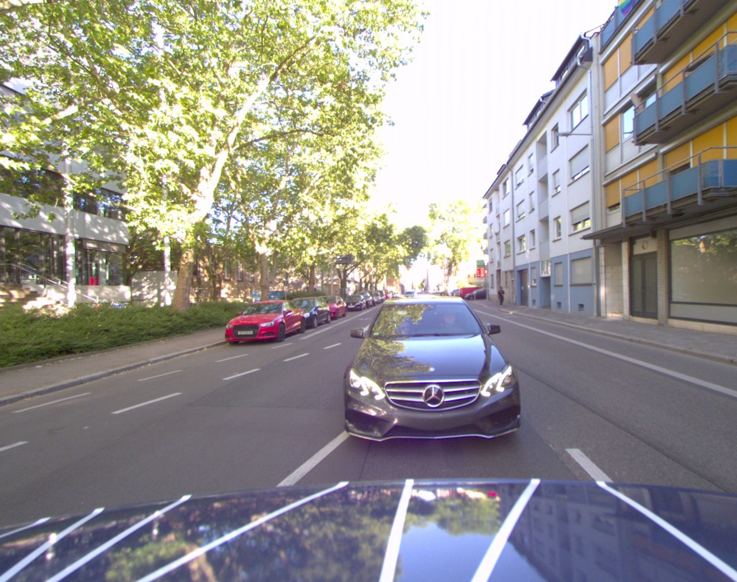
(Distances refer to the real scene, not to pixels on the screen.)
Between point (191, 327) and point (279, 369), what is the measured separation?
789 cm

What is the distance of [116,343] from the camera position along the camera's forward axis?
38.4ft

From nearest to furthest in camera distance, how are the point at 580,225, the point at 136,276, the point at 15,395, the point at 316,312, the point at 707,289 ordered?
1. the point at 15,395
2. the point at 707,289
3. the point at 316,312
4. the point at 580,225
5. the point at 136,276

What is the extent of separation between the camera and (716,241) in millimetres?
10794

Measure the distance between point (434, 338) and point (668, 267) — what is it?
11288 mm

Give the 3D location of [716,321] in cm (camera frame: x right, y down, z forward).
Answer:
(1016, 88, 966)

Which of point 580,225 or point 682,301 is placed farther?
point 580,225

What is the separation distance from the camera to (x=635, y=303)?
536 inches

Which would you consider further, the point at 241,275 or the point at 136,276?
the point at 241,275

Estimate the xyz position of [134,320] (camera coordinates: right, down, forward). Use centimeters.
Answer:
(-761, 99, 1340)

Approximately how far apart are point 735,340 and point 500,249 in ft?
100

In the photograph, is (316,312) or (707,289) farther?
(316,312)

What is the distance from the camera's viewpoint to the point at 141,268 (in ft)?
146

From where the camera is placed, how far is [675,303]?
1160 cm

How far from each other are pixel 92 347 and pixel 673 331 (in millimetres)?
17555

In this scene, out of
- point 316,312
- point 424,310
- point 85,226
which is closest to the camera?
point 424,310

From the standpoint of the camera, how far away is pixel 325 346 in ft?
39.3

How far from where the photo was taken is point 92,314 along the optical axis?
12949 mm

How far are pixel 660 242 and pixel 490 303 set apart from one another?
79.8 feet

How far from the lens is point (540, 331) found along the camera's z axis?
45.1 feet

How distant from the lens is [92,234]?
27298 millimetres

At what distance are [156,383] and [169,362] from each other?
8.78 ft

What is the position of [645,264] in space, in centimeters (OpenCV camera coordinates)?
(1059, -101, 1295)
